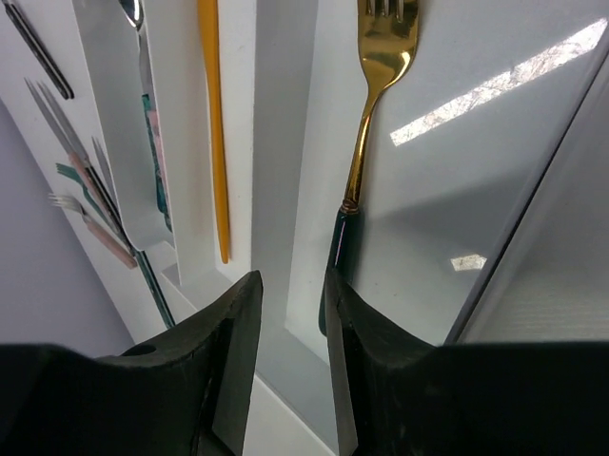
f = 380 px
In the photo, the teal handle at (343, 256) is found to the right of the gripper.
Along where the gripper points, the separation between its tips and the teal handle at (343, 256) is 0.024 m.
